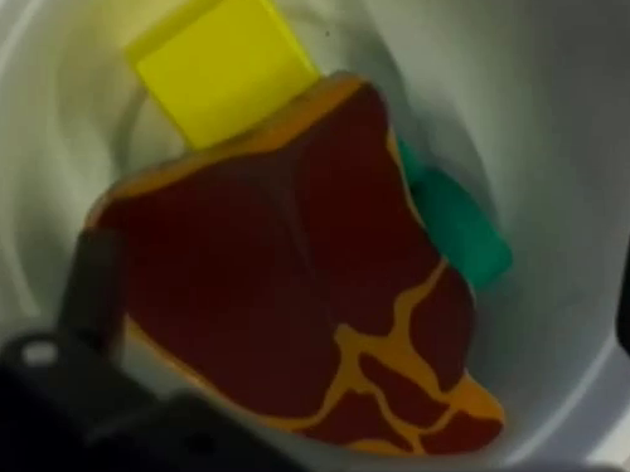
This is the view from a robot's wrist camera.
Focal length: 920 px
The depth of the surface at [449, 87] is 22.0 centimeters.
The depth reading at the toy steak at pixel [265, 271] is 18.0 centimeters.
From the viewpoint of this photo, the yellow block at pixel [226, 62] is 18.7 centimeters away.
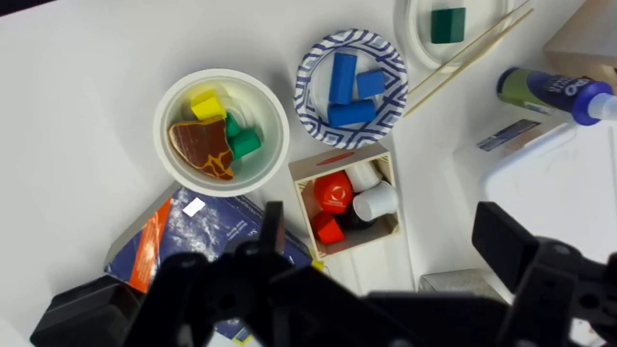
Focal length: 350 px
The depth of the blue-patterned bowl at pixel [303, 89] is 44.1 centimeters.
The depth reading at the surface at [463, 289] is 62.4 centimeters.
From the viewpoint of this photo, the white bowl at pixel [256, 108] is 45.5 centimeters away.
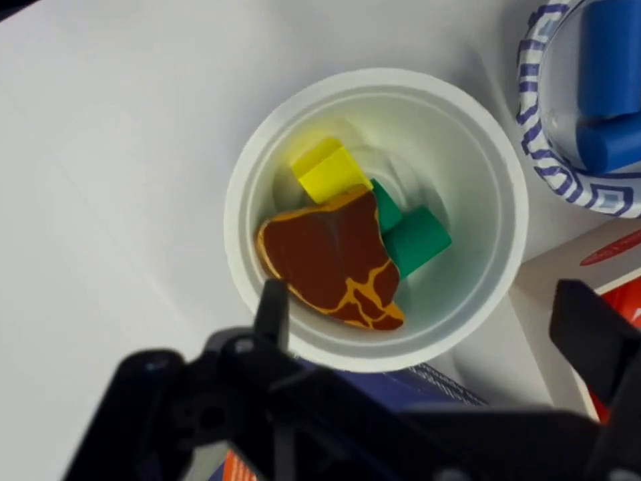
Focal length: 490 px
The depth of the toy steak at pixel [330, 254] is 26.6 centimeters.
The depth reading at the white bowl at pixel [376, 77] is 22.5 centimeters.
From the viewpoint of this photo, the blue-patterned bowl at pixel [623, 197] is 28.5 centimeters away.
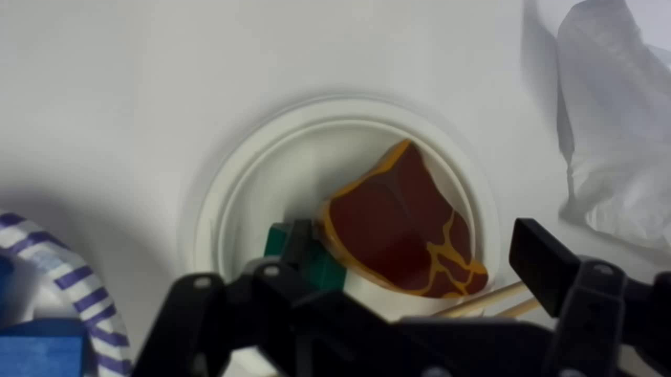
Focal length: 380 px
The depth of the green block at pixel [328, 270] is 18.3 centimeters.
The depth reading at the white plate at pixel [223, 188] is 18.8 centimeters.
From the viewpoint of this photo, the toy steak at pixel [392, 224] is 18.1 centimeters away.
